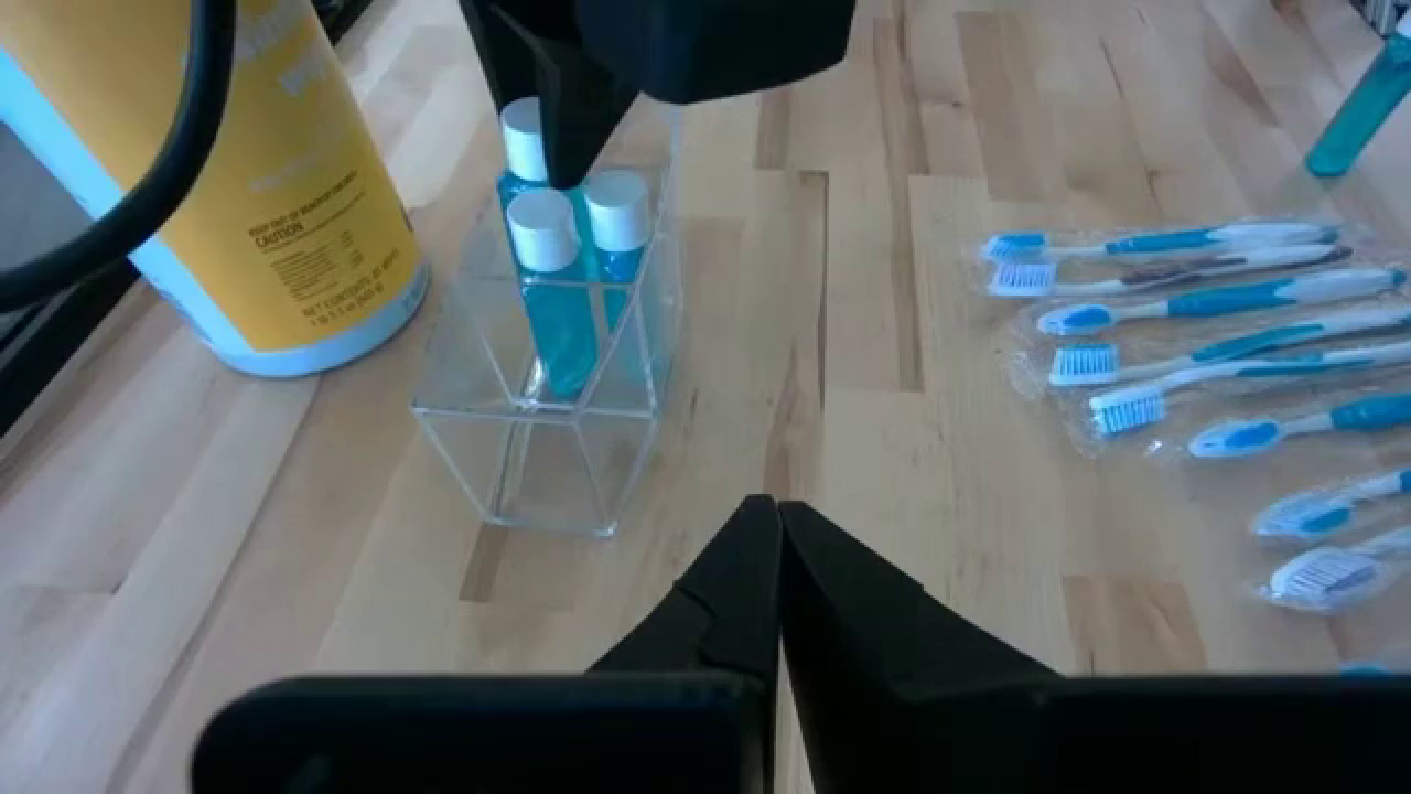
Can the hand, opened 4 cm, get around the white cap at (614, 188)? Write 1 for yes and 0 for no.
1
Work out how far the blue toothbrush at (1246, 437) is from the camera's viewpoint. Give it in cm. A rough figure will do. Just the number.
28
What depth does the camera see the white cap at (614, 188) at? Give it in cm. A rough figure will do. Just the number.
25
